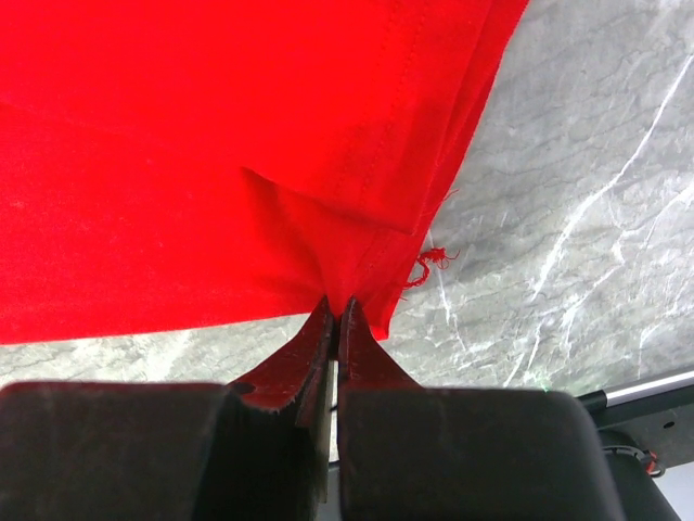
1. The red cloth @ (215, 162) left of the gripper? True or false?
true
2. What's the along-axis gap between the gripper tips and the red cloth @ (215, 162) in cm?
1.6 centimeters more.
